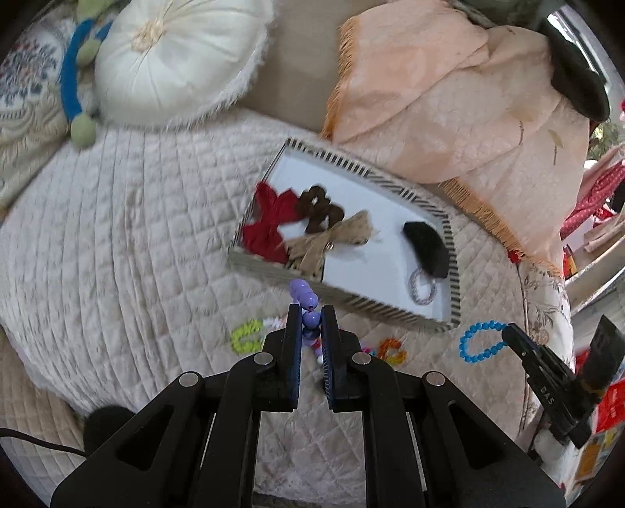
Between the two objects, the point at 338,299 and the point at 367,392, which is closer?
the point at 367,392

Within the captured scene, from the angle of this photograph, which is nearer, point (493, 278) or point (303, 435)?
point (303, 435)

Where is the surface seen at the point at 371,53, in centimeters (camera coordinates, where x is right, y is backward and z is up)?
(11.3, -31.1, 36.7)

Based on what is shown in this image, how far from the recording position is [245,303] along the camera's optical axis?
255 mm

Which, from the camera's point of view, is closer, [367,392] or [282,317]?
[367,392]

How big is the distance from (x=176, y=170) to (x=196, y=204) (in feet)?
0.251

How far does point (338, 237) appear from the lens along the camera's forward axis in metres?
0.297

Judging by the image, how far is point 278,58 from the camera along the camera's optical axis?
365 mm

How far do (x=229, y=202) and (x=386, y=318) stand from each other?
26.4 cm

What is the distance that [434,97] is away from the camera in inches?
13.40

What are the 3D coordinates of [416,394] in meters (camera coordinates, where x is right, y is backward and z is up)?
(0.034, -0.062, -0.044)

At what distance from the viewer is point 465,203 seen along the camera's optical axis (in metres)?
0.459

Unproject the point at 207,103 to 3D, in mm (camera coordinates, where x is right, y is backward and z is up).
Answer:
(-172, -321, 257)

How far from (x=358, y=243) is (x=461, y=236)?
0.285 m

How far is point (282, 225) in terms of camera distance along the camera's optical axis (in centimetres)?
31.4

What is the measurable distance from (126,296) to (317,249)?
0.233 meters

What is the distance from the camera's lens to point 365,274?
12.62 inches

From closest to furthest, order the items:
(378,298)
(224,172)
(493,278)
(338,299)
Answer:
(338,299)
(378,298)
(224,172)
(493,278)

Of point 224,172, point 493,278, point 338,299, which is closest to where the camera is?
point 338,299

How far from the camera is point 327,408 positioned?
0.725ft

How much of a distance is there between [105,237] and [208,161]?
7.71 inches

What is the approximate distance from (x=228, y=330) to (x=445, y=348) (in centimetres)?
30.6

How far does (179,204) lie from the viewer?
0.286 meters
